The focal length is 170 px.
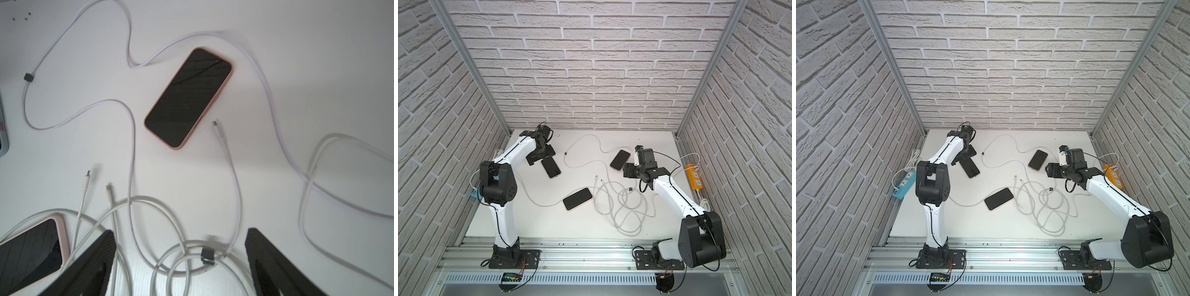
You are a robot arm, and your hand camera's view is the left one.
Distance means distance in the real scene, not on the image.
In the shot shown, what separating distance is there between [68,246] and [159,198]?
0.531 feet

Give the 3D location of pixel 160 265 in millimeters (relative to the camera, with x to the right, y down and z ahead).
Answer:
(-49, 145, 219)

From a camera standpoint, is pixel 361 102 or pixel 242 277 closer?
pixel 242 277

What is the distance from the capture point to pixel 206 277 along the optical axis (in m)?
0.210

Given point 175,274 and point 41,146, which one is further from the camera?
point 41,146

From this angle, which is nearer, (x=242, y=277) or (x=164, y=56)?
(x=242, y=277)

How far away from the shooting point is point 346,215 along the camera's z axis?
208 mm

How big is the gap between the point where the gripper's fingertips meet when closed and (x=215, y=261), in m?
0.137

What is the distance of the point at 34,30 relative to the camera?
360 mm

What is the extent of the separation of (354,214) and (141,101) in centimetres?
32.0

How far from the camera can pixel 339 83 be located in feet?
0.793

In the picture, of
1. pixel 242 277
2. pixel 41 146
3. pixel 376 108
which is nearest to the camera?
pixel 242 277

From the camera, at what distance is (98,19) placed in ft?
1.106

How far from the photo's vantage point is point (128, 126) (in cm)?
27.2

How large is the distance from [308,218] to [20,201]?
1.476 feet

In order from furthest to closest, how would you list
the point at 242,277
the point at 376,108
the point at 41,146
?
the point at 41,146 > the point at 376,108 > the point at 242,277

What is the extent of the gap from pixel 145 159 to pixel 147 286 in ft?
0.522

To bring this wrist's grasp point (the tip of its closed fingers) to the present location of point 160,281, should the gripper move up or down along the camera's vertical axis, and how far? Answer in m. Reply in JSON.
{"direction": "down", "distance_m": 0.113}

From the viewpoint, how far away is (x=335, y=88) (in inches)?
9.50

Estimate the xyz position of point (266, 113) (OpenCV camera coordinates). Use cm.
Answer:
(9.8, -4.7, 24.6)

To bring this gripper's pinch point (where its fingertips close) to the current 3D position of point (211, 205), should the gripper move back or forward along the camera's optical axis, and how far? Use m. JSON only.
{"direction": "forward", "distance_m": 0.132}

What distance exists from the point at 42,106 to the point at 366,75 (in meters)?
0.542

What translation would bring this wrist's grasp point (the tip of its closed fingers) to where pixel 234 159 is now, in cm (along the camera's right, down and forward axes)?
(5.8, -3.4, 14.2)

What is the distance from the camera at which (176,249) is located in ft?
0.717

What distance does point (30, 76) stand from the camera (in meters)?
0.321

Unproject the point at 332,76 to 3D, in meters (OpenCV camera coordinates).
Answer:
(0.186, -0.092, 0.245)

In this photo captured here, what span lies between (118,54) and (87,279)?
13.69 inches
